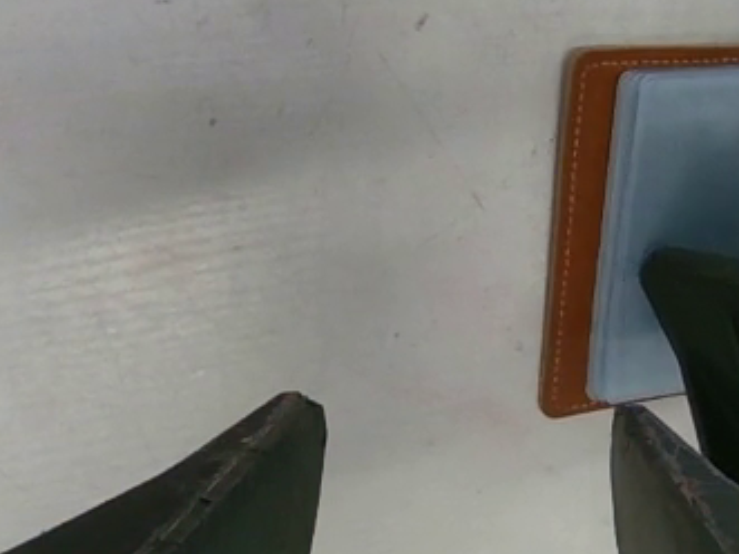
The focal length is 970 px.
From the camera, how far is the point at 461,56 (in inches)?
9.07

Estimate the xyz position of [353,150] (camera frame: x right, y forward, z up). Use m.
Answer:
(-0.003, 0.231, 0.029)

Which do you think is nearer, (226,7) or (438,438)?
(226,7)

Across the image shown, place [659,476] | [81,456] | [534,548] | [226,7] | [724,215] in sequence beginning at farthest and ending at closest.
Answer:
[534,548] → [724,215] → [81,456] → [226,7] → [659,476]

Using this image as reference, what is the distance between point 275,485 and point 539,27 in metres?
0.151

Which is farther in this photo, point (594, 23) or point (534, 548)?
point (534, 548)

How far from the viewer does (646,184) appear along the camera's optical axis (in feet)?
0.817

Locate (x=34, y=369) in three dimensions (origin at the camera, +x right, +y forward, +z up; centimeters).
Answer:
(-7.4, 22.6, -2.1)

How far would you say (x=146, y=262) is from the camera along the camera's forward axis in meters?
0.225

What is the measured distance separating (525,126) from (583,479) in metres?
0.113

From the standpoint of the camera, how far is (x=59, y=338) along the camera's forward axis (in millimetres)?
225

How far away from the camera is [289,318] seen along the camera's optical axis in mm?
240

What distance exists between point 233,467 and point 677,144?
0.176m

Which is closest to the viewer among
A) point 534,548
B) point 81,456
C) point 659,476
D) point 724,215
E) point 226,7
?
point 659,476

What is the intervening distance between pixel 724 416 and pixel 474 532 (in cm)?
8.8

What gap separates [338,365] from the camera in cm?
24.9

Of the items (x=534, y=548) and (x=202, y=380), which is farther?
(x=534, y=548)

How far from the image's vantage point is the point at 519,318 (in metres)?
0.261

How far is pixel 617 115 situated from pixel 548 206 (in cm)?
3.0

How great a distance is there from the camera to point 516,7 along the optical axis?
230 mm

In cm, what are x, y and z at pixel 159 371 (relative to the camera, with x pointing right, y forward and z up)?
(-4.8, 23.5, -2.3)

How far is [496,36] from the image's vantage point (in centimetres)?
23.1

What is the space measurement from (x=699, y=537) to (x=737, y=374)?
147 mm
